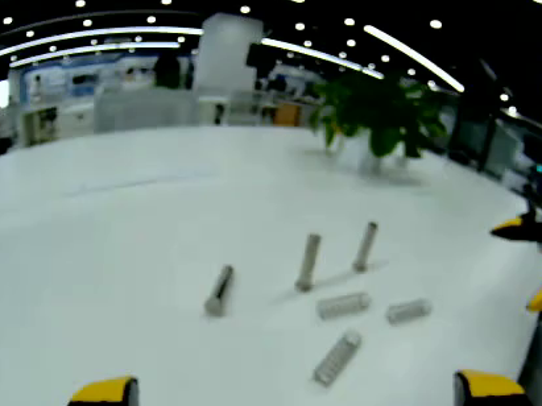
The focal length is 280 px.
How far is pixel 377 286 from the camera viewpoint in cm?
27.6

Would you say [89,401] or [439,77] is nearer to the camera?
[89,401]

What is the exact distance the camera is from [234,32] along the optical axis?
451.7 cm

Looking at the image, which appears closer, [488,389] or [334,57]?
[488,389]

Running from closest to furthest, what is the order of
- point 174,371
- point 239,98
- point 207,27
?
point 174,371 < point 239,98 < point 207,27

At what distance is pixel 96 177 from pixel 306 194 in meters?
0.41

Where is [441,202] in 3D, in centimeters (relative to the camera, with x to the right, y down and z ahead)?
(42.9, -1.6, 61.9)

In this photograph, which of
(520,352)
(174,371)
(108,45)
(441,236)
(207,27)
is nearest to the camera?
(174,371)

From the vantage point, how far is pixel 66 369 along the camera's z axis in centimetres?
13.6

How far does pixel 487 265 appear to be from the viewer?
0.35m

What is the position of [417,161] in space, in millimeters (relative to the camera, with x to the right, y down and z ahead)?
(654, -210, 1141)

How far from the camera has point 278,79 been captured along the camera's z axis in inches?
205.11

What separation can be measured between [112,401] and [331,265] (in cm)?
26.8

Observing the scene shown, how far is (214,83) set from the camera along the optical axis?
4.75 meters

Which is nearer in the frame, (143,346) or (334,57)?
(143,346)

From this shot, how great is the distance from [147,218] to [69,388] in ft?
0.83

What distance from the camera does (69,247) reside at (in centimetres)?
27.0

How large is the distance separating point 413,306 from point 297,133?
3.411 ft

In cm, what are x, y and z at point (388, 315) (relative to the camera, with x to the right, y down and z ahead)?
(10.9, 10.2, 22.8)

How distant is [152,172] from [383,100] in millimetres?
542

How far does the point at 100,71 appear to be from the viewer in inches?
191.28

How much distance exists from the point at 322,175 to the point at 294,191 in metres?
0.15

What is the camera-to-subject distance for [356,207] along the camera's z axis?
0.48 metres
